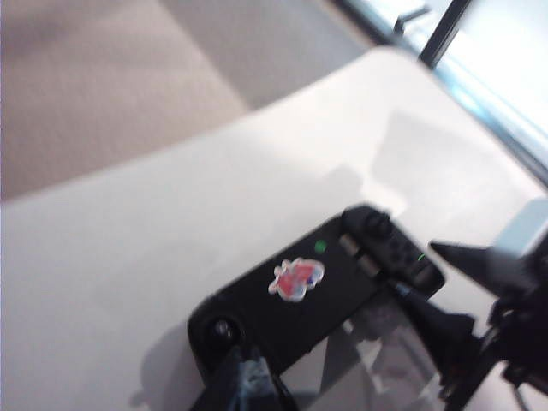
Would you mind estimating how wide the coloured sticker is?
1.4 inches.

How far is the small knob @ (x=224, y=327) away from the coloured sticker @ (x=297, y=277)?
3.0 inches.

